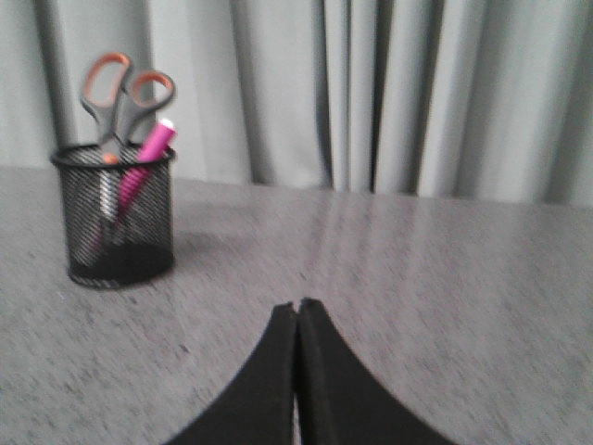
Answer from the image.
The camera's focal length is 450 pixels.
Operator: I need the depth offset of pixel (240, 60) relative to pixel (21, 279), please.
Robot: 25.3 cm
Operator: Looking from the camera, how much further away is pixel (355, 14) than pixel (101, 122)?
Robot: 16.5 cm
Operator: Give the 3D distance separating pixel (63, 425) and pixel (240, 60).
Robot: 49.5 cm
Operator: What is the true 3D distance from pixel (221, 410) to pixel (412, 148)?
Robot: 57.9 cm
Operator: Tell me the distance from the viewpoint to pixel (63, 425).
Robot: 22.2 cm
Operator: Check which of pixel (412, 148) and pixel (221, 410) is farther from the camera.
Robot: Pixel (412, 148)
